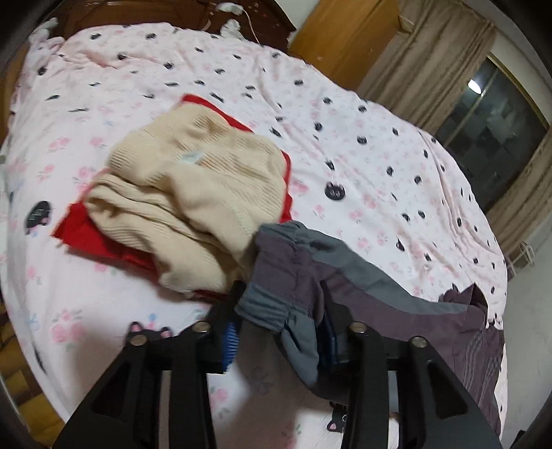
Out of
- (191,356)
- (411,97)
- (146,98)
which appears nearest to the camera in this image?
(191,356)

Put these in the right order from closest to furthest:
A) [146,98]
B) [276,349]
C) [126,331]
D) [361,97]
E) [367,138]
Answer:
[126,331] → [276,349] → [146,98] → [367,138] → [361,97]

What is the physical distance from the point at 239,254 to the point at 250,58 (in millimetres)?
795

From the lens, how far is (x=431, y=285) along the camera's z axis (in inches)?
11.83

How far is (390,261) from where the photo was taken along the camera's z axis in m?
0.28

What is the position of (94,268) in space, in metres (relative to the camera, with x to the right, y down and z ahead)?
(-0.115, 0.021, 0.097)

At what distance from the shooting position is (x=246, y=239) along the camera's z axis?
11.0 cm

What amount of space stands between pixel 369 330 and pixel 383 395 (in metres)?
0.03

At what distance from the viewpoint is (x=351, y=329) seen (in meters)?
0.08

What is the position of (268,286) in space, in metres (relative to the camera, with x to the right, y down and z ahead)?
(-0.004, 0.023, 0.095)

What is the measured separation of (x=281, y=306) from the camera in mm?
91

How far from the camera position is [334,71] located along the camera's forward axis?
44.15 inches

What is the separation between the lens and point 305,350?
0.274 ft

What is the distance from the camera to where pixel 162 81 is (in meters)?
0.33

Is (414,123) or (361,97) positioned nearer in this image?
(414,123)

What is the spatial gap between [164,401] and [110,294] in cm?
6.9

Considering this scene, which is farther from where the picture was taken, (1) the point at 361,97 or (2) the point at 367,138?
(1) the point at 361,97

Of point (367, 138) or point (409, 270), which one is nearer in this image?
point (409, 270)

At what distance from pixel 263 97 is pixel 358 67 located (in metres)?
1.40

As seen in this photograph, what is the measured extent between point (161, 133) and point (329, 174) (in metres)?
0.31

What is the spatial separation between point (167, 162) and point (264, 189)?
6.2 centimetres

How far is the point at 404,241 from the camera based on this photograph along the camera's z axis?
13.01 inches

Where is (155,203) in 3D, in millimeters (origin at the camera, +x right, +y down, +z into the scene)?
(-64, -17, 100)
